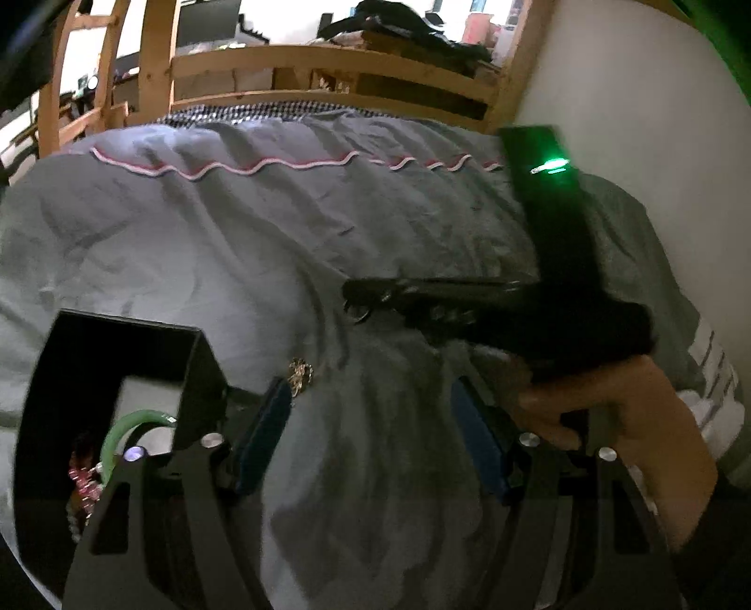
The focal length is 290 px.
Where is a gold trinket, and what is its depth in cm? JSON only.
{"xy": [301, 372], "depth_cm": 18.8}
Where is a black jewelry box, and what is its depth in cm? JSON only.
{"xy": [197, 357], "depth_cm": 11.5}
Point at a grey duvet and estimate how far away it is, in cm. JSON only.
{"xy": [235, 244], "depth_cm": 22.0}
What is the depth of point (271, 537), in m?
0.11
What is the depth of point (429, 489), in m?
0.15
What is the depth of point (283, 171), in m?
0.29
